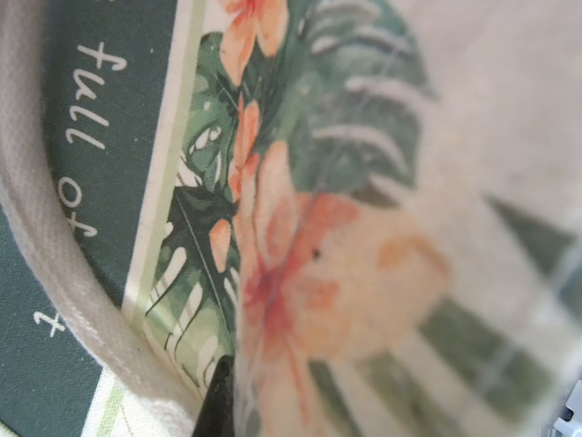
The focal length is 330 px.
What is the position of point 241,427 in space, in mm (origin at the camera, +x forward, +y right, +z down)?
(73, -11, 42)

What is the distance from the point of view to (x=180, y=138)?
0.381 feet

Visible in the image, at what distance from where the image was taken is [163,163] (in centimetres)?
11.9

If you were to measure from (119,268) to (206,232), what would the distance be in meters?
0.045

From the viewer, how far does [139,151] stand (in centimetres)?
12.0

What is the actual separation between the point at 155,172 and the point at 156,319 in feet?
0.186

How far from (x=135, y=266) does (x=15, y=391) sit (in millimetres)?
108

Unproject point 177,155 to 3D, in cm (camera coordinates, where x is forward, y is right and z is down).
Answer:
(11.8, -4.4, -2.2)

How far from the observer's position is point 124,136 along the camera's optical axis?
11.9 centimetres

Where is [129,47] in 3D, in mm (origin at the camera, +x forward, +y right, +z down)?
(114, -62, -62)

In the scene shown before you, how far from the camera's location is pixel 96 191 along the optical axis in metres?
0.126

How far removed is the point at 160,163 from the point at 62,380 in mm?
115

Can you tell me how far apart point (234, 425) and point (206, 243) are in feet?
0.195

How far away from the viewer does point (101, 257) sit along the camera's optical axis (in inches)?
5.17

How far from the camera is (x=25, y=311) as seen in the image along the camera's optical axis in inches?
5.97

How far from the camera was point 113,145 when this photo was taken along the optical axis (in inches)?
4.74

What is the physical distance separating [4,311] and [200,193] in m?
0.134

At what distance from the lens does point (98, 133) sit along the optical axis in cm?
12.0
